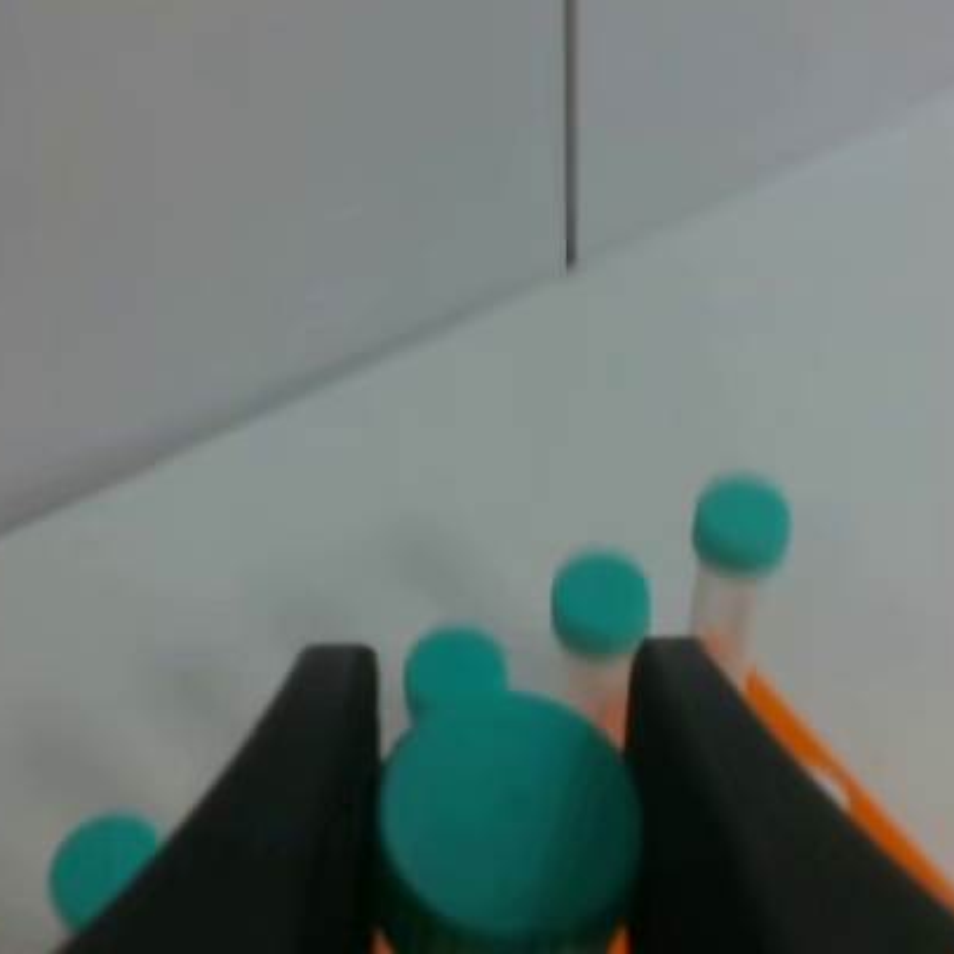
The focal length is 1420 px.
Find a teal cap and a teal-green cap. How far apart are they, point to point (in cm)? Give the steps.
Teal cap: pixel (600, 595), depth ≈ 28.7 cm
Teal-green cap: pixel (506, 800), depth ≈ 10.6 cm
Gap across the image ≈ 2.6 cm
Depth gap = 28.7 - 10.6 = 18.1 cm
Total distance = √(gap across the image² + depth gap²) = √(2.6² + 18.1²) = 18.3 cm
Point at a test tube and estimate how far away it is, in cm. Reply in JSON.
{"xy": [741, 532], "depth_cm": 30.1}
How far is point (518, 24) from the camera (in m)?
0.459
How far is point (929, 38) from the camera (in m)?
0.598
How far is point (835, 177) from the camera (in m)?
0.591
